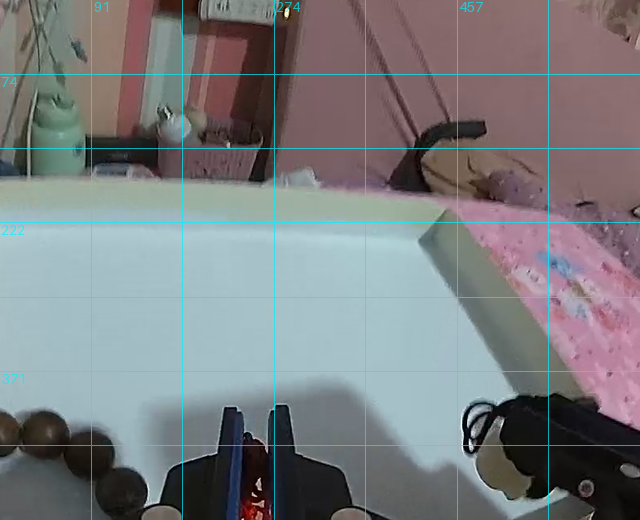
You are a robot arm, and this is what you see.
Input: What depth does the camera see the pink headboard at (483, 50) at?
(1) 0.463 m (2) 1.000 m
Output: (2)
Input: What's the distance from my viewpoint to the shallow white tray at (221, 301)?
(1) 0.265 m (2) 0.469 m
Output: (1)
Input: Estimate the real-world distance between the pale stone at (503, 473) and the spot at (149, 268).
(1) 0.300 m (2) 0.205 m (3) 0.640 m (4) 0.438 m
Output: (2)
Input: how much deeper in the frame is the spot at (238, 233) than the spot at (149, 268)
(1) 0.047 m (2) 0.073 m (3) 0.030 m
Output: (1)
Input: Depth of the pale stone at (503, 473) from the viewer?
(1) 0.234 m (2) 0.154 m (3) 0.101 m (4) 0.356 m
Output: (2)
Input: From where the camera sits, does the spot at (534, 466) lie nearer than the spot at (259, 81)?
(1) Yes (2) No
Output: (1)
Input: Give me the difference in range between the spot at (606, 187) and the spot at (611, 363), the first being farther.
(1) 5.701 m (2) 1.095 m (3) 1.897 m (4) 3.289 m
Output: (2)
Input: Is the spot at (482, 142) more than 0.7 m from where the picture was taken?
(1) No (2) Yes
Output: (2)
